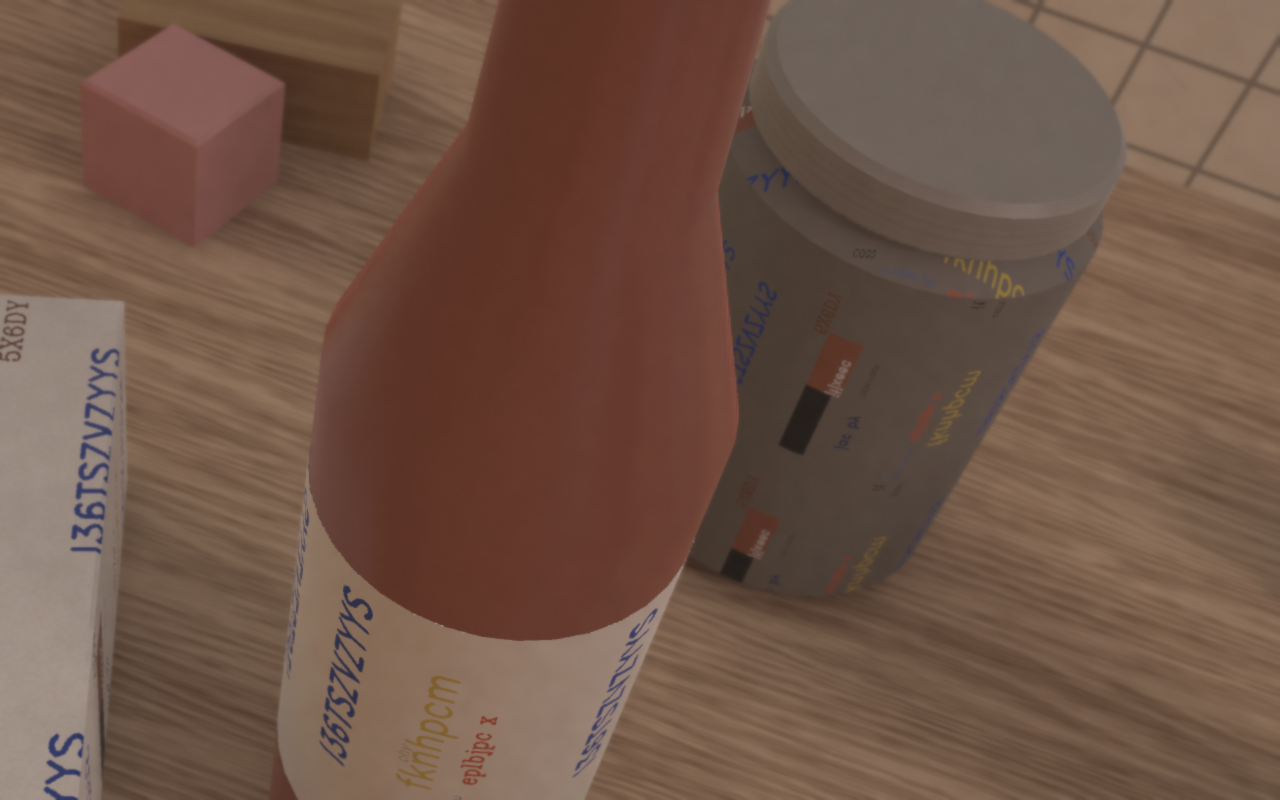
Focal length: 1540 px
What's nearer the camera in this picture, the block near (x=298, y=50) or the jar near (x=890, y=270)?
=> The jar, by the look of it.
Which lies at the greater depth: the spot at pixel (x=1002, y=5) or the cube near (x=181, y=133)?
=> Farther: the spot at pixel (x=1002, y=5)
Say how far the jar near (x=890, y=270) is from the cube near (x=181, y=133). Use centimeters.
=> Somewhere around 19.1 centimetres.
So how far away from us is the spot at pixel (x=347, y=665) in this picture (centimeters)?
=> It's about 23.3 centimetres away.
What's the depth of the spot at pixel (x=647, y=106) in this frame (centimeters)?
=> It's about 16.7 centimetres away.
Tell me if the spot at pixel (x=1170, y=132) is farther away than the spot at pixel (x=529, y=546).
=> Yes
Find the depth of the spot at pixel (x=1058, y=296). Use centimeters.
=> Looks like 31.5 centimetres.
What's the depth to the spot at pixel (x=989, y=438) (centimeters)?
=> 43.5 centimetres from the camera.
